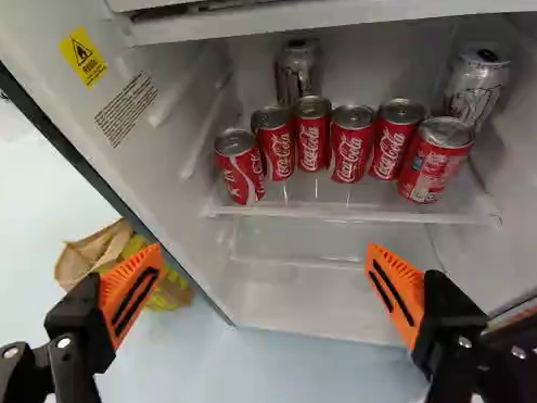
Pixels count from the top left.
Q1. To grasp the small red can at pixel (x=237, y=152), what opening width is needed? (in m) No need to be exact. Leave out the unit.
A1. 0.05

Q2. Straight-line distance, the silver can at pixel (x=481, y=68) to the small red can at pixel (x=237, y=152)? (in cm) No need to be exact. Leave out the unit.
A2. 28

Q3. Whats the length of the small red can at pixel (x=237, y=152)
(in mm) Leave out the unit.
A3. 107

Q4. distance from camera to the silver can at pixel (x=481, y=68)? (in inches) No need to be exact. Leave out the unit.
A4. 11

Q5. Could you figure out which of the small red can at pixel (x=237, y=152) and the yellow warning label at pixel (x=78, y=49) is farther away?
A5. small red can

